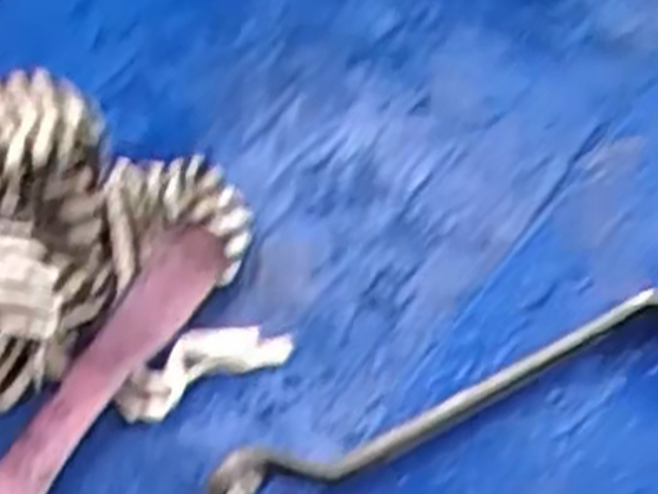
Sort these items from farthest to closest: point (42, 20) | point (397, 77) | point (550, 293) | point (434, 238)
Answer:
point (42, 20)
point (397, 77)
point (434, 238)
point (550, 293)

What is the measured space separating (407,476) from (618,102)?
0.323 metres

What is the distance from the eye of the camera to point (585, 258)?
0.731 meters

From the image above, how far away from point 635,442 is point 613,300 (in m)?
0.088

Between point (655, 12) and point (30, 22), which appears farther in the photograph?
point (30, 22)

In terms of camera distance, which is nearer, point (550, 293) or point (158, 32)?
point (550, 293)

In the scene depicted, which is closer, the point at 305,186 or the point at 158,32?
the point at 305,186

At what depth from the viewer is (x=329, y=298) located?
76.1 centimetres

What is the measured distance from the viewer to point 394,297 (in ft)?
2.465

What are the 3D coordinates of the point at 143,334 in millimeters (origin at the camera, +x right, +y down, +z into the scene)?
(-110, 52, 736)

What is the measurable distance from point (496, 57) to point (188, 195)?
0.888 feet

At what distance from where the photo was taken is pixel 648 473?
647mm

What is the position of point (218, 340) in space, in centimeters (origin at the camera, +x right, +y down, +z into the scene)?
(-6.6, 5.6, 73.7)

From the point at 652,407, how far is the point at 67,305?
0.355 metres

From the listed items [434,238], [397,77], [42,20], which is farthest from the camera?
[42,20]

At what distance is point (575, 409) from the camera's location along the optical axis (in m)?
0.663

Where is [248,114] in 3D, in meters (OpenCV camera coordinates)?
(-0.056, -0.094, 0.854)

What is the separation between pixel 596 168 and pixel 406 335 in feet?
0.559

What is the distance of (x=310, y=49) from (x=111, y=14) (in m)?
0.171

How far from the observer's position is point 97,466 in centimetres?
69.7

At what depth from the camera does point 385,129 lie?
839 mm

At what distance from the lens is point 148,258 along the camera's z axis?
757 millimetres

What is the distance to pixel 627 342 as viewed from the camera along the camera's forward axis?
688 mm
